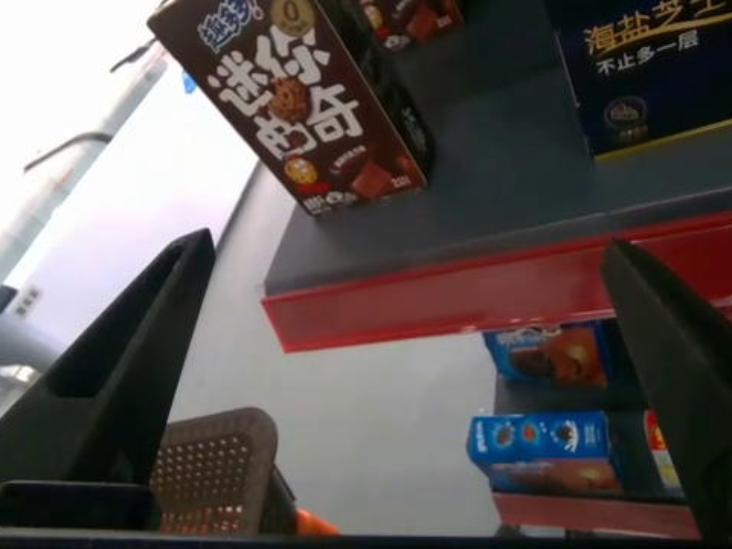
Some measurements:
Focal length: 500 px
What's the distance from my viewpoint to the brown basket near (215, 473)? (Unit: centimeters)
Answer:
36 cm.
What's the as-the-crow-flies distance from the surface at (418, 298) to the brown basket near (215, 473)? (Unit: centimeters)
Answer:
21 cm.
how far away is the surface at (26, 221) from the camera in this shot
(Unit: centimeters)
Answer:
170 cm.
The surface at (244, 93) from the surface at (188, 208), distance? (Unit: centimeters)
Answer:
203 cm.
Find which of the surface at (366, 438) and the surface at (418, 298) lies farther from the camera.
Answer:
The surface at (366, 438).
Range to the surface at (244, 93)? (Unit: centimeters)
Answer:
27 cm.
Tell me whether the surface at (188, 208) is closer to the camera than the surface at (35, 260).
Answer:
No.
